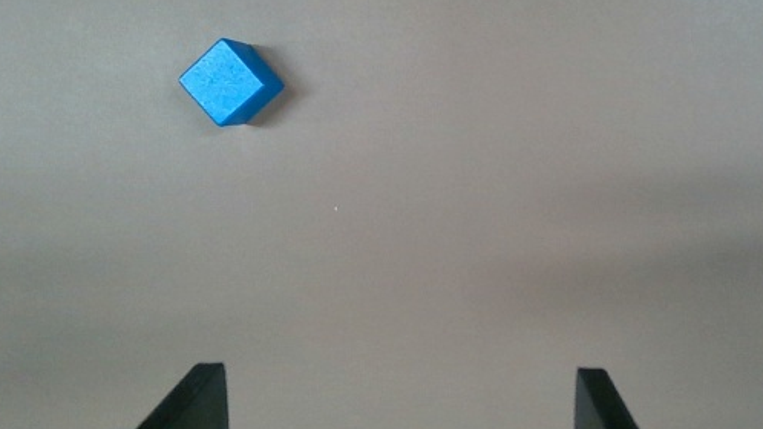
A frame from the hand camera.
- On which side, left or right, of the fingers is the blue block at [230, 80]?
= left
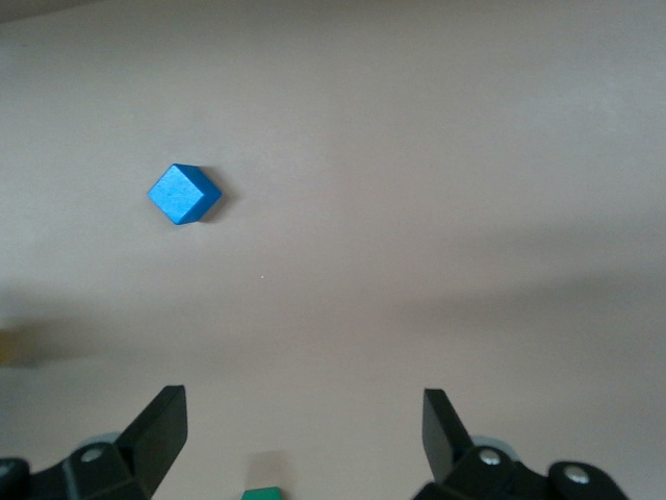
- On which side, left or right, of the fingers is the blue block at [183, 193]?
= left
